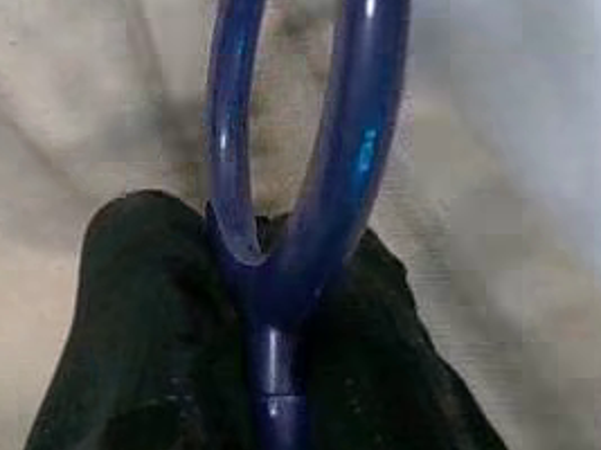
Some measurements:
- Estimate the distance from the camera to the point at (x=273, y=255). A rough figure will do.
- 7 cm.
- How far back from the lens is the point at (x=55, y=421)? A rough figure will do.
- 6 cm.
- camera to the point at (x=545, y=73) distance pls
A rough figure will do.
- 13 cm.
- What's the depth of the point at (x=325, y=448) in this frame? A rough figure will do.
- 6 cm.
